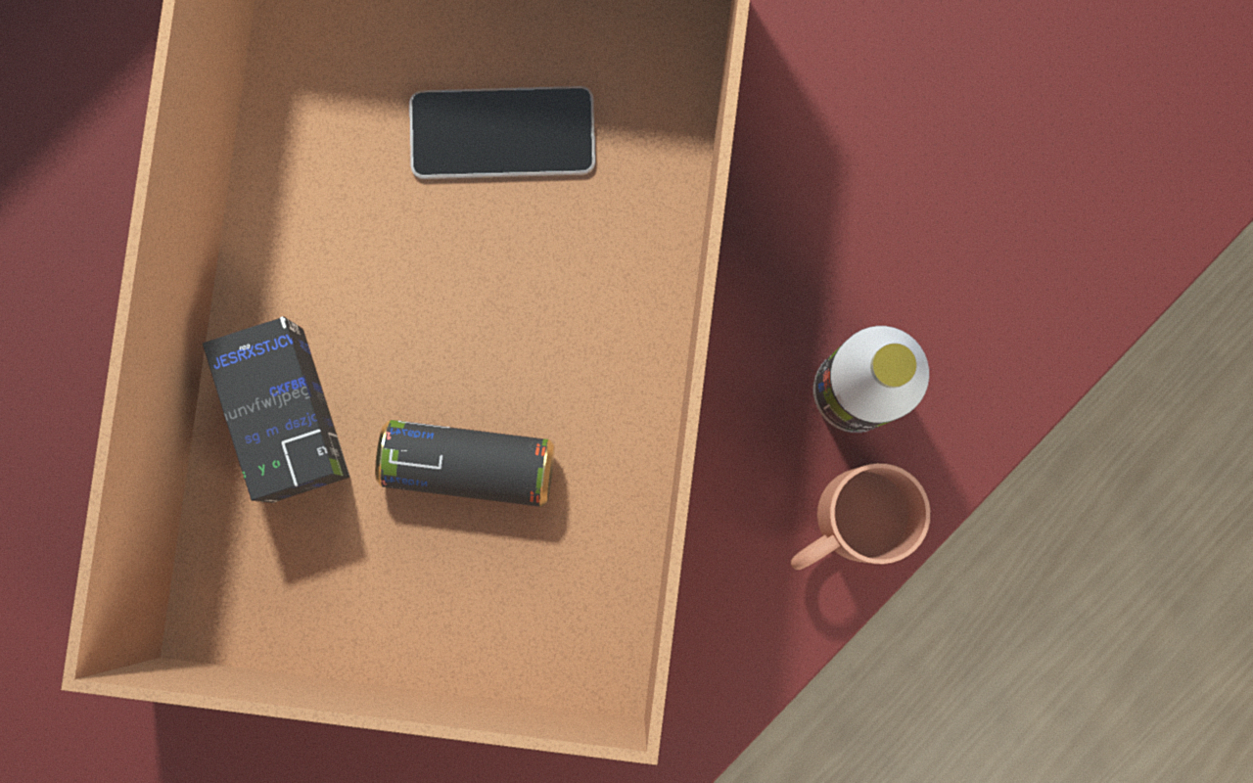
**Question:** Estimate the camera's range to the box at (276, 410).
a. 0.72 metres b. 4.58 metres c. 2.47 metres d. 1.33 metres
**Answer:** d

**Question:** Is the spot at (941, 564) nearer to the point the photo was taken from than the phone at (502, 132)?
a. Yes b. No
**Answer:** b

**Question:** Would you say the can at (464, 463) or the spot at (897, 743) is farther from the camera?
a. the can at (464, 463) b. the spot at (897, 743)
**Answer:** b

